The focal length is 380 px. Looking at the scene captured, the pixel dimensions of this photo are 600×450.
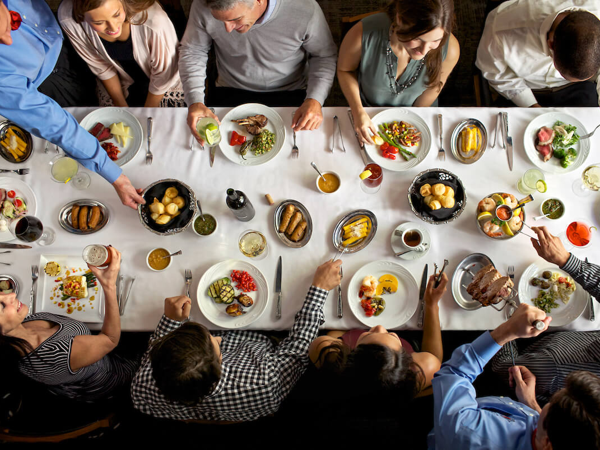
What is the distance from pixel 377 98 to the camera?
97.4 inches

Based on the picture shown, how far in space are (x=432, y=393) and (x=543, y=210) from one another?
121 cm

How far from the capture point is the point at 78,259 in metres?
2.01

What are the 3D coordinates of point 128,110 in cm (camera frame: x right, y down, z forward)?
(-99, -66, 219)

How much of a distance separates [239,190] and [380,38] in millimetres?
1187

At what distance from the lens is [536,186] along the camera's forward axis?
1973 millimetres

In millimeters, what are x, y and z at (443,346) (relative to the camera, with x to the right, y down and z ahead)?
(1043, 879, 2690)

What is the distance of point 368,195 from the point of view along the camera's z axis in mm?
2061

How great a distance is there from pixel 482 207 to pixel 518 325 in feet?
1.98

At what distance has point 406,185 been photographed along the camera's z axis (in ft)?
6.80

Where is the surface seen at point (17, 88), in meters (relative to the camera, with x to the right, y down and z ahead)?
(-1.35, -0.65, 1.83)

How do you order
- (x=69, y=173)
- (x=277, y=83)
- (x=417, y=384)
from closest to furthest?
(x=417, y=384), (x=69, y=173), (x=277, y=83)

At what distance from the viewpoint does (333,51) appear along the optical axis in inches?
94.3

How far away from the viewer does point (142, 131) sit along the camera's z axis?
2.16 meters

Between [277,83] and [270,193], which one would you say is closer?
[270,193]

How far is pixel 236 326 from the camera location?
6.34 feet

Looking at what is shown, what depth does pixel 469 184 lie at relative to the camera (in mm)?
2046

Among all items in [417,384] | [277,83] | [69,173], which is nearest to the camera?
[417,384]

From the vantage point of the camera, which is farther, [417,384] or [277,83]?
[277,83]

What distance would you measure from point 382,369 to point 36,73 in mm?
2356

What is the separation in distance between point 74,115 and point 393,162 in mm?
1858

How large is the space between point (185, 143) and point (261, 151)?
0.45 meters

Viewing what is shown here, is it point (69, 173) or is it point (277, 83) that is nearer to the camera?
point (69, 173)
